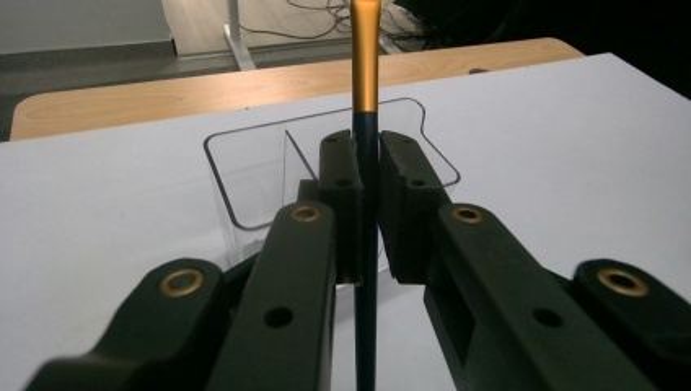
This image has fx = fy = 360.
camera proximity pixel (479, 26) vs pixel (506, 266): pixel (506, 266)
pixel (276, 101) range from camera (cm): 40.5
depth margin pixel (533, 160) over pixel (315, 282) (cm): 30.3
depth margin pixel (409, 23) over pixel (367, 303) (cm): 196.3
